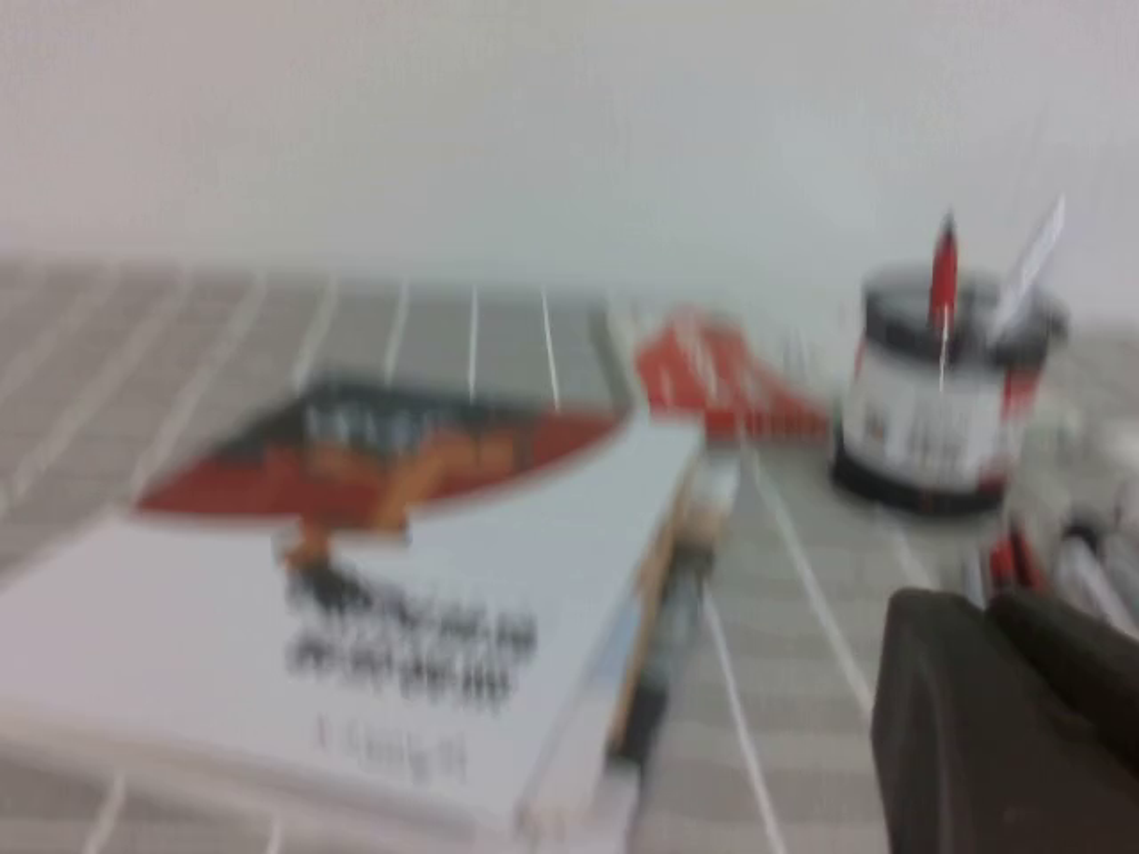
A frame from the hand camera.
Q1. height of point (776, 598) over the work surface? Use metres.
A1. 0.000 meters

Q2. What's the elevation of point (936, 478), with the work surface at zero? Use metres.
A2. 0.021 meters

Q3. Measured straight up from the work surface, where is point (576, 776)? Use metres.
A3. 0.018 meters

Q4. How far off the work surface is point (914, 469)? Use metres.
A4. 0.023 meters

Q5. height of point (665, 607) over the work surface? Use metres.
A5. 0.000 meters

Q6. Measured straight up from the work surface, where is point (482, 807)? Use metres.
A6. 0.018 meters

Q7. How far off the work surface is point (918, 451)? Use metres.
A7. 0.033 meters

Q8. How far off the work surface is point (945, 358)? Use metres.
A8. 0.078 meters

